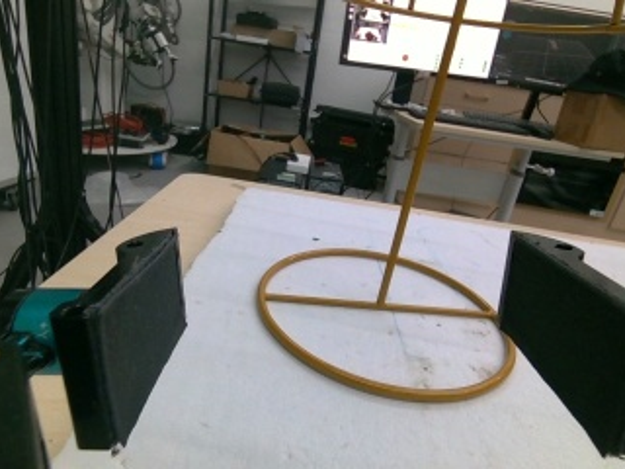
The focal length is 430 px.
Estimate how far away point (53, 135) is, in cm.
108.2
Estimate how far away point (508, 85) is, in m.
1.85
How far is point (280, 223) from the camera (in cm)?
39.5
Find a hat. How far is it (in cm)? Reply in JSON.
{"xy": [618, 73], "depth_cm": 144.0}
